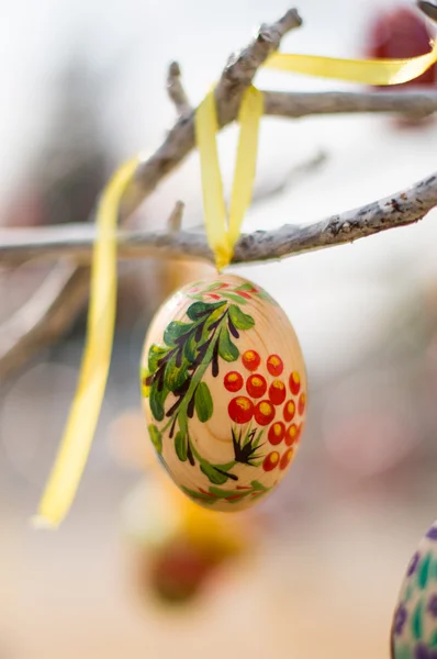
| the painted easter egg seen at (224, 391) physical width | 4 cm |
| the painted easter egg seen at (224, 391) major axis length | 6 cm |
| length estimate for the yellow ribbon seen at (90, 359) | 10 cm |
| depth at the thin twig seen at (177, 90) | 31 cm |
